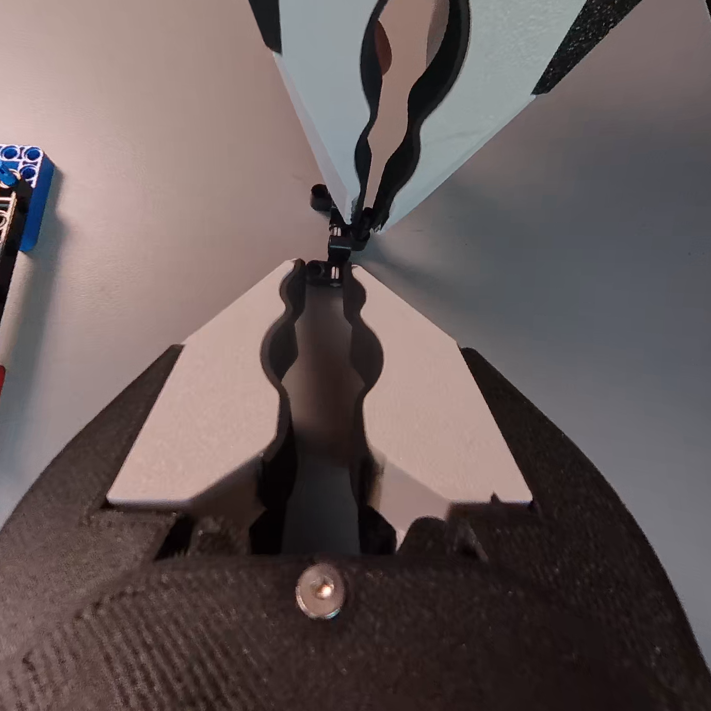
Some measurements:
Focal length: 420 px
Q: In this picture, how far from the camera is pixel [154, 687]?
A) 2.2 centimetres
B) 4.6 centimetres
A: B
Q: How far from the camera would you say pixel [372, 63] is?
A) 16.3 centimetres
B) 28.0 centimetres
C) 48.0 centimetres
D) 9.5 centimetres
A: D
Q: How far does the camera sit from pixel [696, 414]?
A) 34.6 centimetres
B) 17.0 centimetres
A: B
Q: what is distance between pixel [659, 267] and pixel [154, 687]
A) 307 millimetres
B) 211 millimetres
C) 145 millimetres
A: B
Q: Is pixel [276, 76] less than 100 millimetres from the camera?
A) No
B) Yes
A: A
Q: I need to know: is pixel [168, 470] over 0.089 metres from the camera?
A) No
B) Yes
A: A
